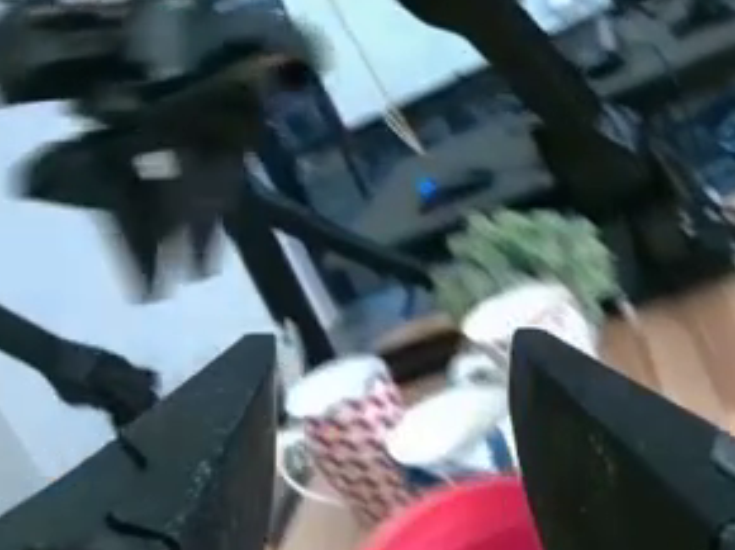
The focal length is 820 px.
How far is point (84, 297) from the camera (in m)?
3.437
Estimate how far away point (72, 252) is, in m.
3.419
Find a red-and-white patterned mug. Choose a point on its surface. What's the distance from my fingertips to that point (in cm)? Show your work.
Where the fingertips would meet: pixel (400, 363), depth ≈ 10.9 cm
Red-and-white patterned mug: pixel (345, 409), depth ≈ 59.6 cm
Ahead = object depth - fingertip depth = 59.6 - 10.9 = 48.7 cm
Right of the fingertips ≈ 0.8 cm
Down from the fingertips ≈ 11.6 cm
Straight-line distance = √(ahead² + right² + down²) = √(48.7² + 0.8² + 11.6²) = 50.1 cm
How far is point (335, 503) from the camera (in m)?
0.660
